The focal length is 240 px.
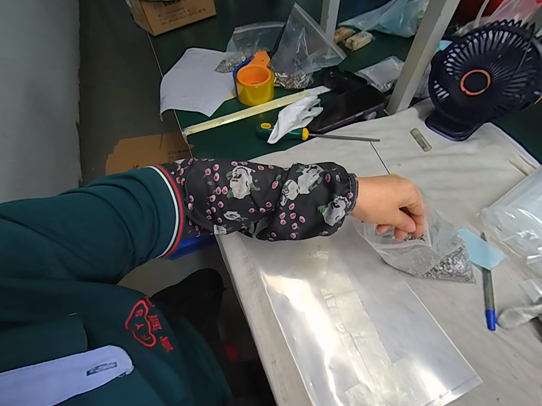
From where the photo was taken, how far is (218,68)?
67.1cm

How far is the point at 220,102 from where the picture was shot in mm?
597

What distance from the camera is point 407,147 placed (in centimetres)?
47.6

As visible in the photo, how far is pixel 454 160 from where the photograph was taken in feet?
1.48

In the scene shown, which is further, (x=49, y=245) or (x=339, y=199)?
(x=339, y=199)

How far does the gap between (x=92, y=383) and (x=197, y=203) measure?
0.17 metres

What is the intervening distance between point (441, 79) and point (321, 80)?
0.26m

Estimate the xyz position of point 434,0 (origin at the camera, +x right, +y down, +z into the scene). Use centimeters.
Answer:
(24.7, -30.6, 35.9)

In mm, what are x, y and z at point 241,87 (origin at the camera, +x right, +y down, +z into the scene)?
(-69, -273, 560)

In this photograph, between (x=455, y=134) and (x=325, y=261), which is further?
(x=455, y=134)

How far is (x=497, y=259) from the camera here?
0.34 m

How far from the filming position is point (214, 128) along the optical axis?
542 mm

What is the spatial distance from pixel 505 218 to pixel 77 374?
508mm

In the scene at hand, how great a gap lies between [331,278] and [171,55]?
1.13 meters

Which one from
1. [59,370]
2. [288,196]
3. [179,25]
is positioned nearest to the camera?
[59,370]

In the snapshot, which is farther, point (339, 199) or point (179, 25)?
point (179, 25)

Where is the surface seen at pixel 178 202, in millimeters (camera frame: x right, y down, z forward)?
(-100, -1, 256)

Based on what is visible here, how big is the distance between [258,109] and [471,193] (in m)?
0.46

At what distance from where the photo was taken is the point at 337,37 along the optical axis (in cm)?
72.0

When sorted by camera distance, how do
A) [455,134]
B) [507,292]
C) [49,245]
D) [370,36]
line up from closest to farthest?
[49,245]
[507,292]
[455,134]
[370,36]

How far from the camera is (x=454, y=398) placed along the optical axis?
263mm

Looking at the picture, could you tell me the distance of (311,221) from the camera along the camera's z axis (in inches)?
10.57

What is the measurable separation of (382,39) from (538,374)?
814mm
